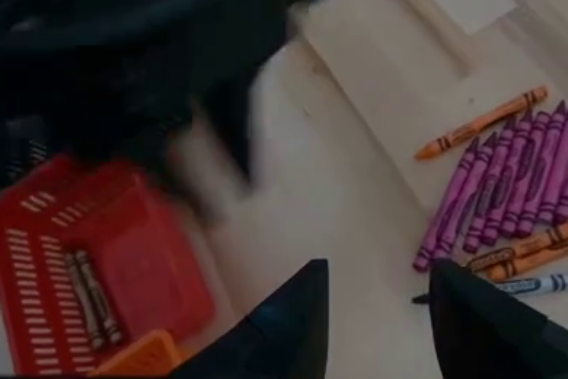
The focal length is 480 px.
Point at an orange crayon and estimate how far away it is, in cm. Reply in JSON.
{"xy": [530, 96], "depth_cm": 29.9}
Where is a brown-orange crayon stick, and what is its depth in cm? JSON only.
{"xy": [562, 232], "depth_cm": 25.8}
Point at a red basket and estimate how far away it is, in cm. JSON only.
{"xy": [93, 210], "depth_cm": 35.8}
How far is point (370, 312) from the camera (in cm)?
28.4
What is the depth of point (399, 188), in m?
0.307
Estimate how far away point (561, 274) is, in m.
0.258
